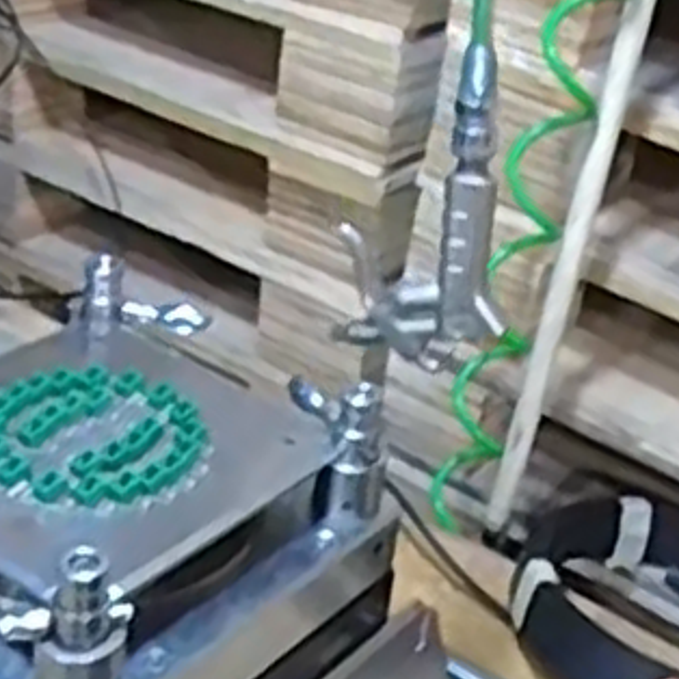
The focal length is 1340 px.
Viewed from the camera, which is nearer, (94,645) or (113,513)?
(94,645)

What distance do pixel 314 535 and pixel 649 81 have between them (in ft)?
1.656

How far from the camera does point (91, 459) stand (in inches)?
24.26

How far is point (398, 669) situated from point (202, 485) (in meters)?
0.177

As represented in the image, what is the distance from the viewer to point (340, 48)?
111.8cm

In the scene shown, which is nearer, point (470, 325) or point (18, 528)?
point (18, 528)

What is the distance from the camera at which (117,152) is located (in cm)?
139.5

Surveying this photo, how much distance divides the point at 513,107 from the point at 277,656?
518 millimetres

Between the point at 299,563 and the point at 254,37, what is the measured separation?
0.700 metres

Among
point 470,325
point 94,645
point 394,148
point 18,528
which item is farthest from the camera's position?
point 394,148

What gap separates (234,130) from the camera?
1206 mm

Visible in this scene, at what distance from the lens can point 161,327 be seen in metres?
0.756

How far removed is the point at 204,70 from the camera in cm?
126.2

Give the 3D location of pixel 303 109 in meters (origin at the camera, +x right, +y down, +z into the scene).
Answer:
(-0.031, -0.201, 1.167)

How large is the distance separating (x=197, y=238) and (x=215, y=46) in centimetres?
19.4

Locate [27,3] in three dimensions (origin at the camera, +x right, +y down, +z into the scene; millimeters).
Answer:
(-322, -348, 1392)

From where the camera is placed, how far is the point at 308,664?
667 mm

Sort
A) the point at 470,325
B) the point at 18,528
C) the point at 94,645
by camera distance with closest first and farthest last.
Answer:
the point at 94,645 < the point at 18,528 < the point at 470,325

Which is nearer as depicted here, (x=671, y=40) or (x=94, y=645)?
(x=94, y=645)

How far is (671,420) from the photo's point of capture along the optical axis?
105.8cm

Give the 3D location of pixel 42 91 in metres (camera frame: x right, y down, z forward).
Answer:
(-0.305, -0.256, 1.393)

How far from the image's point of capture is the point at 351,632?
0.699 meters

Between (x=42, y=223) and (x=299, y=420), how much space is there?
899 millimetres
